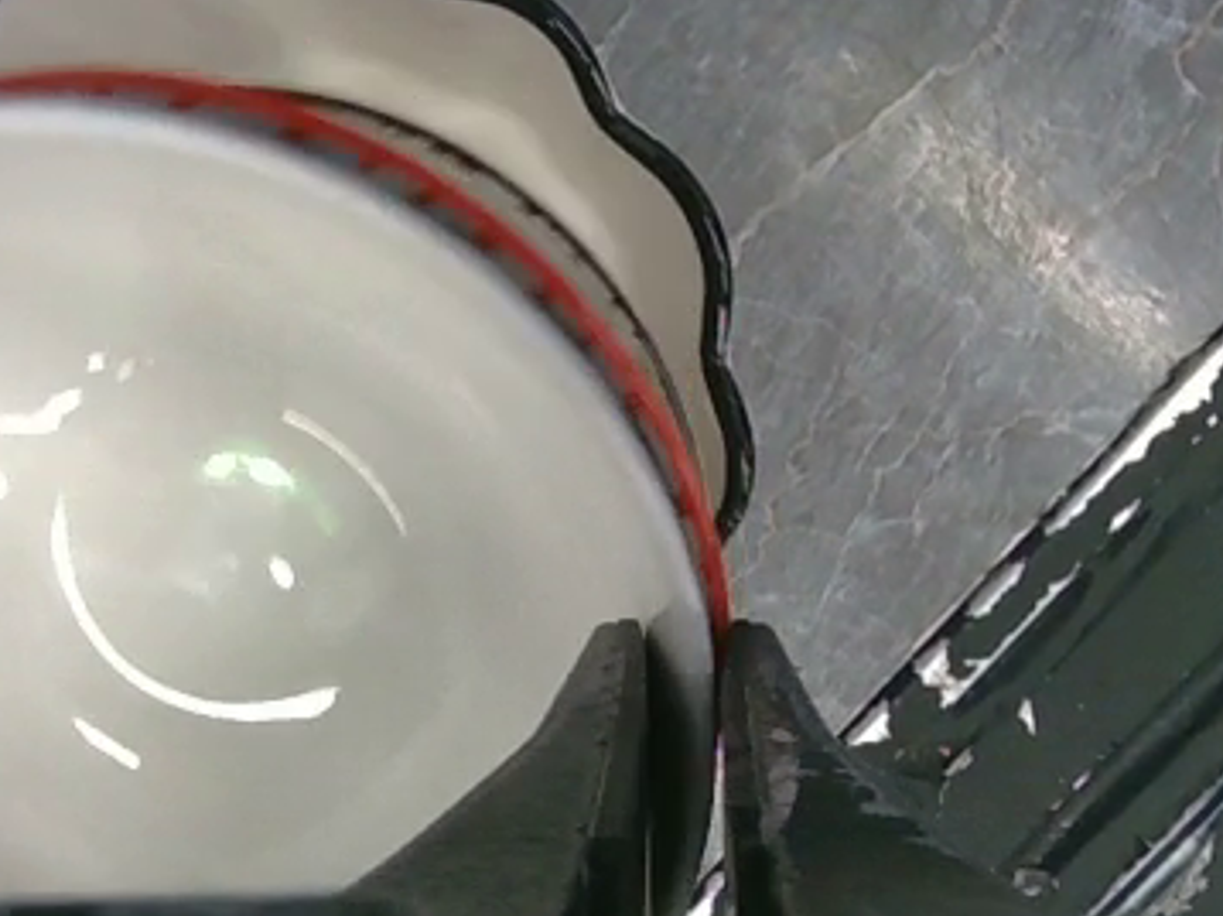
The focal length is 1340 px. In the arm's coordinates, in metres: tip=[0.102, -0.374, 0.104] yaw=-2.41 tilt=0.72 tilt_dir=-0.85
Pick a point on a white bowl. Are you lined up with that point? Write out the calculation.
White bowl: at (107, 514)
Where the gripper would land if lowered vertically: (686, 509)
Error right in the image ~ -0.065 m
Error up in the image ~ 0.016 m
Image right, in the arm's axes = (cos(yaw), sin(yaw)) = (cos(-2.41), sin(-2.41)) = (-0.744, -0.668)
Image up, in the arm's axes = (-sin(yaw), cos(yaw)) = (0.668, -0.744)
Move = error right * image right + error up * image up = -0.065 * (-0.744, -0.668) + 0.016 * (0.668, -0.744) = (0.059, 0.032) m
Goal = tip + move = (0.102, -0.374) + (0.059, 0.032) = (0.161, -0.342) m
Length of the move = sqrt(0.059**2 + 0.032**2) = 0.067 m
Lined up (within 0.02 m)? 0.067 >= 0.02, so no
